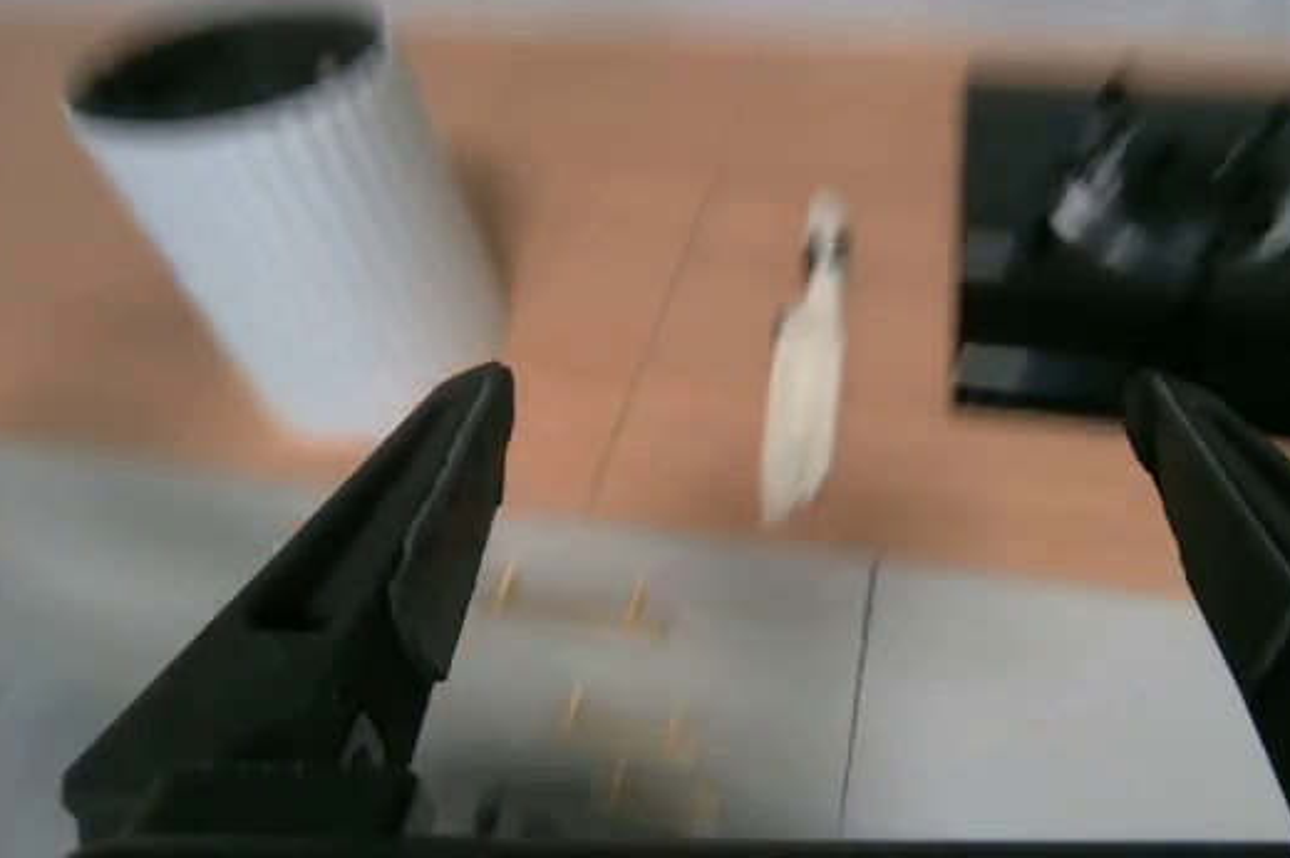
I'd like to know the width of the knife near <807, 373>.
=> 4.4 centimeters or so.
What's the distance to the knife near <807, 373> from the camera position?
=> It's 48.8 centimeters away.
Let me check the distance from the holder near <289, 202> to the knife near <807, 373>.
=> Best guess: 27.8 centimeters.
